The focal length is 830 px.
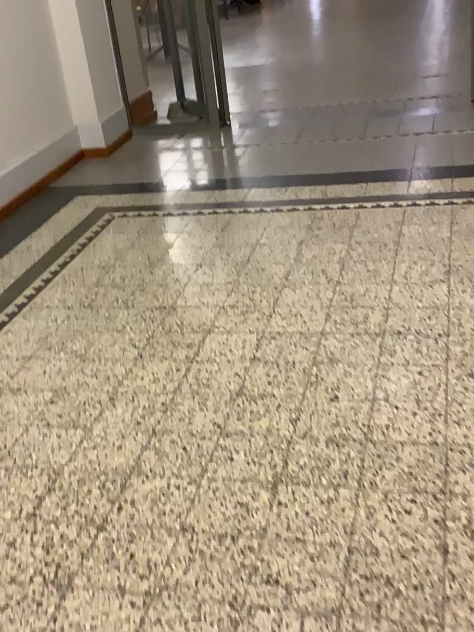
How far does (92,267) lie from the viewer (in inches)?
140

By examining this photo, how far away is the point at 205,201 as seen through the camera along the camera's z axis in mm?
4224

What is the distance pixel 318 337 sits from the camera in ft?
9.05

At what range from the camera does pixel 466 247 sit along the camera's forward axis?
330 centimetres

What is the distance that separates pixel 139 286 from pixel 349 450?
4.57ft

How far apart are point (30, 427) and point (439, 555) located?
126cm

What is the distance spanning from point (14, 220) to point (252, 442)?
2475mm

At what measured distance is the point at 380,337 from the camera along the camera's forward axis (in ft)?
8.89

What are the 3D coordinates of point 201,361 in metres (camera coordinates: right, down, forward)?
(-0.12, 0.15, 2.72)

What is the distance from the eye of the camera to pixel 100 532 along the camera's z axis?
2.00 metres

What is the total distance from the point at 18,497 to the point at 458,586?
1.12 metres

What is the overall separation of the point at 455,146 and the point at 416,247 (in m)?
1.34

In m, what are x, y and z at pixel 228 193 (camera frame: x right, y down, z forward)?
(-0.04, -0.64, 4.28)

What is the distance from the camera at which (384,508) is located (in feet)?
6.44

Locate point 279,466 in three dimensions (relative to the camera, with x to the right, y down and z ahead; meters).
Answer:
(0.11, 0.39, 2.17)

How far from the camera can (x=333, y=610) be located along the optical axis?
1705 millimetres

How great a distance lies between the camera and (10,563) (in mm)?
1935
